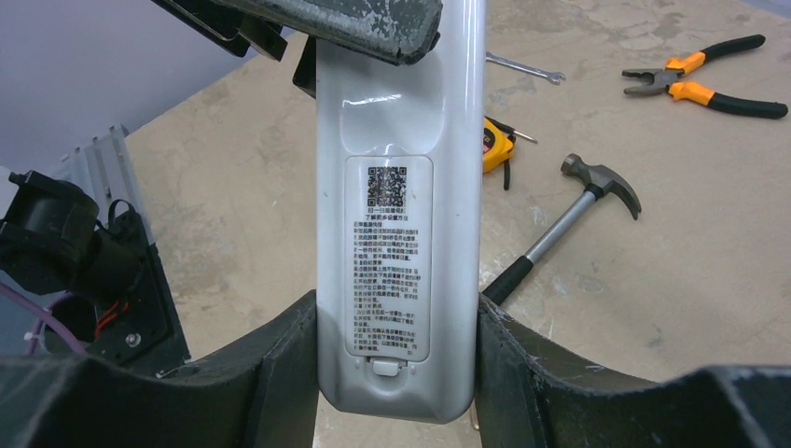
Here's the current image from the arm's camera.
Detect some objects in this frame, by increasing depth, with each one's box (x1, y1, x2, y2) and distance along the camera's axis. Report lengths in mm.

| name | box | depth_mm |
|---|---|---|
| hammer | [483, 153, 642, 305] | 359 |
| yellow tape measure | [483, 118, 515, 173] | 400 |
| orange and black pliers | [622, 35, 788, 119] | 405 |

